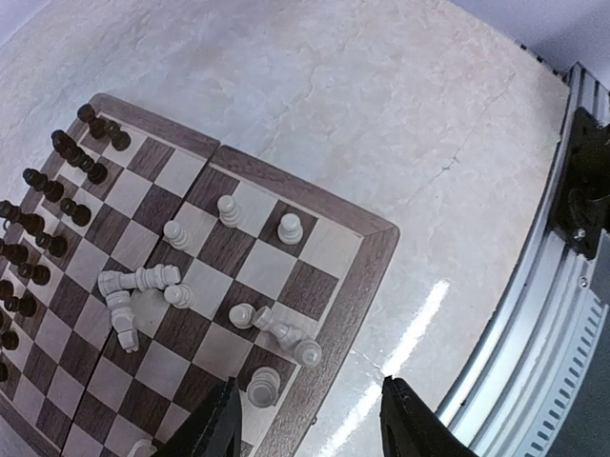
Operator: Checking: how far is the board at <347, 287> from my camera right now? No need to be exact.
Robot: 21 cm
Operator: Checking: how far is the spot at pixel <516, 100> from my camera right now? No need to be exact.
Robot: 31 cm
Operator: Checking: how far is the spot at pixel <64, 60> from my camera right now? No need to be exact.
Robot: 29 cm
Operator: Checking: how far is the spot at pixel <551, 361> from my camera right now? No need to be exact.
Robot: 22 cm
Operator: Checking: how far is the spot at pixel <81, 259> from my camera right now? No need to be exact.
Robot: 21 cm
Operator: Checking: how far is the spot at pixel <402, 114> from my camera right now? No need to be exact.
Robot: 29 cm
